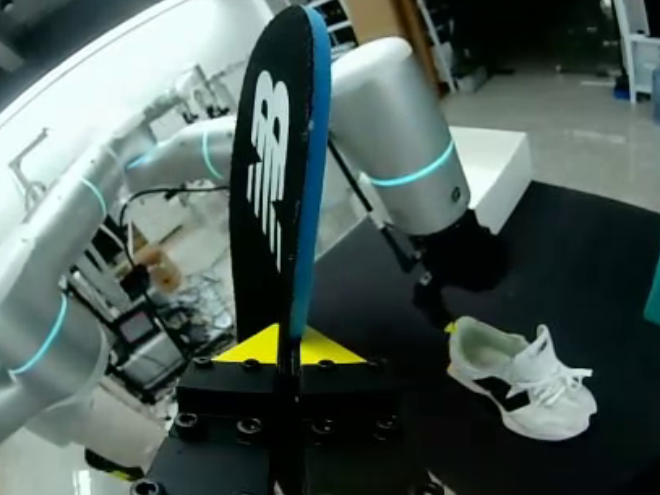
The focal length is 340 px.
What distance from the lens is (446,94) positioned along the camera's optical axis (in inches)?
131.08

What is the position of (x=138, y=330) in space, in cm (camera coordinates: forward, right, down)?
(172.0, -107.6, 51.0)

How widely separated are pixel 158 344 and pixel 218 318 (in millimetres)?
429

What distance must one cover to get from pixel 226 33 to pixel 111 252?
3400 millimetres

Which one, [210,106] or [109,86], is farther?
[109,86]

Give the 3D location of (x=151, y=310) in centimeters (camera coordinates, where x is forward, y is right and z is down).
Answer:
(178.6, -101.9, 39.6)

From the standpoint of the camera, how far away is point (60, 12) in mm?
2607

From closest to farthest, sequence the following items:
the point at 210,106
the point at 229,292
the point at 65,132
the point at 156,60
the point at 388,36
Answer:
1. the point at 210,106
2. the point at 229,292
3. the point at 388,36
4. the point at 65,132
5. the point at 156,60

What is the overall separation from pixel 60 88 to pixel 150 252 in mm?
2736

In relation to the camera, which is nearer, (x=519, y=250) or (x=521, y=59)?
(x=519, y=250)

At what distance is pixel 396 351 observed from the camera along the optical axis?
0.651 metres

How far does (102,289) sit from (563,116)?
11.661 ft

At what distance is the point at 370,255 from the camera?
89.2 cm

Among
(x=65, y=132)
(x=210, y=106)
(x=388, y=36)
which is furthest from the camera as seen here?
(x=65, y=132)

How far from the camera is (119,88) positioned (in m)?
3.469

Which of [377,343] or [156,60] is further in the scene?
[156,60]

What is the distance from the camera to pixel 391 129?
0.276m

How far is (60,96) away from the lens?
10.077 ft

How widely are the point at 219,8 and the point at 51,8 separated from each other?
244.4 centimetres

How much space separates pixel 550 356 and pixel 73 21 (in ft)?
17.212

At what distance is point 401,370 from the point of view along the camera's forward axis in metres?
0.614

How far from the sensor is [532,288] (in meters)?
0.602

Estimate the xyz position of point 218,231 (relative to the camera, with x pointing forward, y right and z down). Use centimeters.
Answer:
(321.8, -108.5, -14.6)
